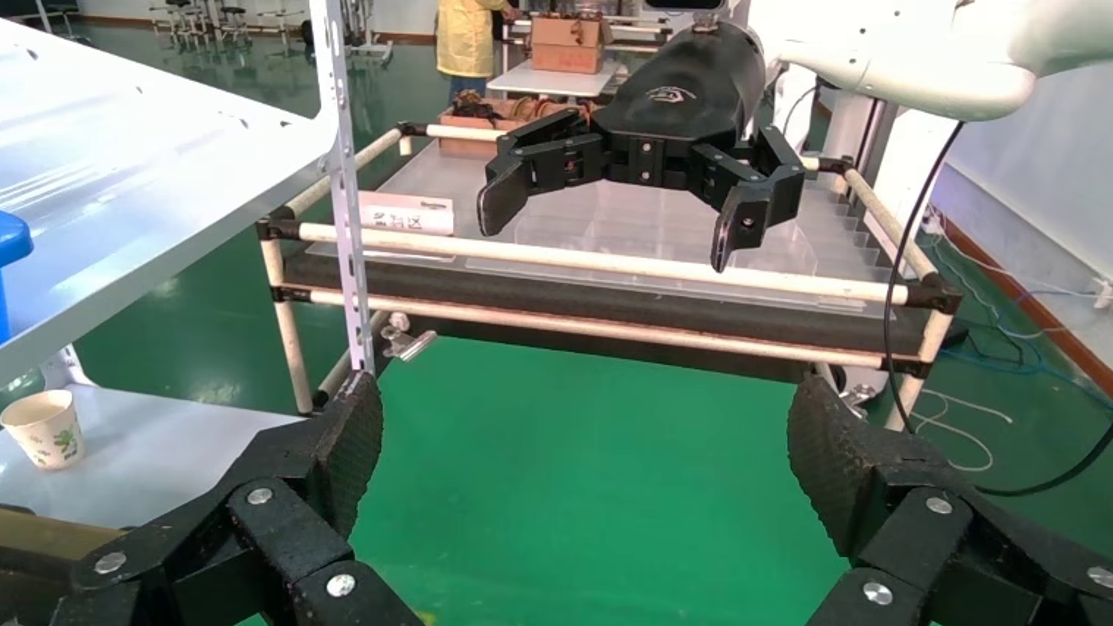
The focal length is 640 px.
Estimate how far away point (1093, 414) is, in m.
2.003
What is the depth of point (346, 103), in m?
0.625
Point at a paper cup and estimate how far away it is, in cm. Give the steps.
Location: (46, 428)
Edges: (31, 395), (56, 470)
Apparent size = sqrt((56 - 31)^2 + (470 - 395)^2) = 79 px
Actual size ≈ 9.8 cm
Distance = focal length * actual size / apparent size = 640 * 9.8 / 79 = 79.4 cm
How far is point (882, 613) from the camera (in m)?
0.081
